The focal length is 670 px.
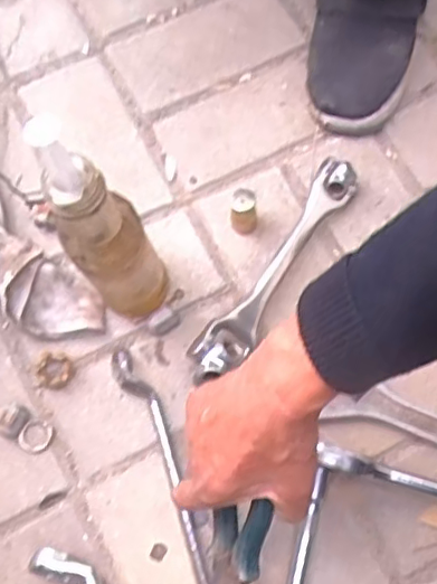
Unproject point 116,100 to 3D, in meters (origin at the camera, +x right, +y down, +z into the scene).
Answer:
(-0.100, -0.190, 0.702)

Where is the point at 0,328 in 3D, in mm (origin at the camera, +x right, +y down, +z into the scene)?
(-196, 34, 625)

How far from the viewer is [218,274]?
62.9cm

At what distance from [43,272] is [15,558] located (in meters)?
0.243

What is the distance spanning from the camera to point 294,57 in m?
0.711

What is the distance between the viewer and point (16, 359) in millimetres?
617

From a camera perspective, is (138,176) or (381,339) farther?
(138,176)

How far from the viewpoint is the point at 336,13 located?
0.641 m

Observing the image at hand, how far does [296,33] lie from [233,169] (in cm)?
17.2

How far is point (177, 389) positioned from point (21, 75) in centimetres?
36.9

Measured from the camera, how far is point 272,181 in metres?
0.656

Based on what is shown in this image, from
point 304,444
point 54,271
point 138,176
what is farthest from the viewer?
point 138,176

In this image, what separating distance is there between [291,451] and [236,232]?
0.918 ft

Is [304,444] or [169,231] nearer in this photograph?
[304,444]

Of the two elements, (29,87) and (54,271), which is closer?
(54,271)

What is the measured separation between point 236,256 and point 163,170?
4.56 inches

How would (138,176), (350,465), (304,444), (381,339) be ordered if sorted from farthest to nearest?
(138,176)
(350,465)
(304,444)
(381,339)

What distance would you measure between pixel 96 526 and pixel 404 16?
54.2 cm

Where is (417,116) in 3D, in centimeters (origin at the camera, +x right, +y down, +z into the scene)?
(19.4, -17.0, 65.6)

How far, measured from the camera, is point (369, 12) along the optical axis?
0.637 metres

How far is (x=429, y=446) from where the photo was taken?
1.813 feet

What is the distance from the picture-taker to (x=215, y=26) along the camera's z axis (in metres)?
0.728

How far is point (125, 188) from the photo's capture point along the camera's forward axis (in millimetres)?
666
